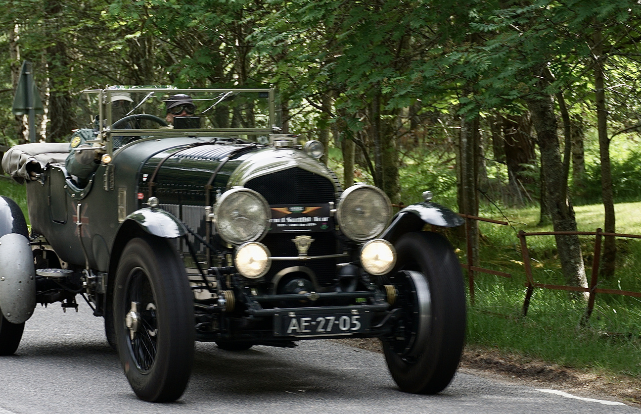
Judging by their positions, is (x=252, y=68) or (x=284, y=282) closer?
(x=284, y=282)

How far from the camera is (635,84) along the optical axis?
22.8 m

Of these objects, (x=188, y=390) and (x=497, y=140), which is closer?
(x=188, y=390)

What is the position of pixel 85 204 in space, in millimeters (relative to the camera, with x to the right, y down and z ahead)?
(-1958, -23, 16531)

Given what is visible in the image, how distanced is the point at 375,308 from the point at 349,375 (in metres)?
2.00

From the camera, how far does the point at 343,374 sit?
49.8 feet

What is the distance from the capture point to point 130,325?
43.4 feet

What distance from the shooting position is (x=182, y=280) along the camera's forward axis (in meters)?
12.6

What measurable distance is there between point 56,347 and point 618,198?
2776cm

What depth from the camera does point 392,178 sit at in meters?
30.2

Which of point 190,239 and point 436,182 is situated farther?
point 436,182

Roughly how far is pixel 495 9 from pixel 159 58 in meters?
19.6

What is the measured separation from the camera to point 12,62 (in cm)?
5029

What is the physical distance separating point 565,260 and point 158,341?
9700 mm

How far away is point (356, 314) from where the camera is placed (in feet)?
42.6

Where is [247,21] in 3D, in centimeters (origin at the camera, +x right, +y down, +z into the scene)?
(-93, -236, 2524)

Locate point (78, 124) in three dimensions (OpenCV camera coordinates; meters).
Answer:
(-6.25, -2.14, 51.11)

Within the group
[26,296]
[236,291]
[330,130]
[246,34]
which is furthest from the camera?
[330,130]

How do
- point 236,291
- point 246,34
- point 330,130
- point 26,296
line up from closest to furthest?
point 236,291 < point 26,296 < point 246,34 < point 330,130

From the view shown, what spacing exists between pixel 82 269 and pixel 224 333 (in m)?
4.55

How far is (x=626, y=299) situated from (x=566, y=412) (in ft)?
31.7

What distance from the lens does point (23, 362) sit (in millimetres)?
15944

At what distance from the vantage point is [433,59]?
20.2 metres
